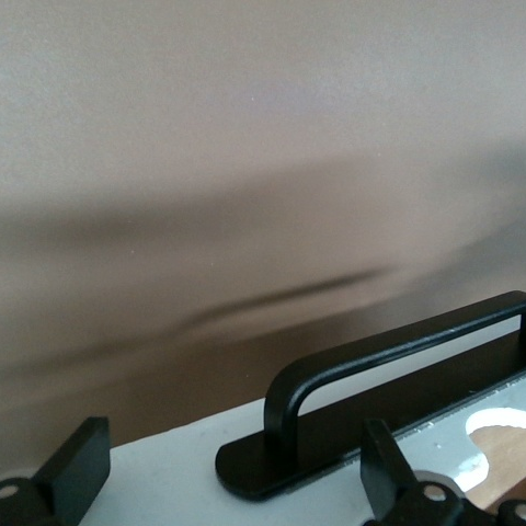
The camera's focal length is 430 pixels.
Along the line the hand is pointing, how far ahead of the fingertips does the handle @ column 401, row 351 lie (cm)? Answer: 0.8 centimeters.
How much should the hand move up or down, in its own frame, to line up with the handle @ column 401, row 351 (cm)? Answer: Up 2.8 centimeters.
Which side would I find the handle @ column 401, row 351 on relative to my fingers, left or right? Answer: Right.
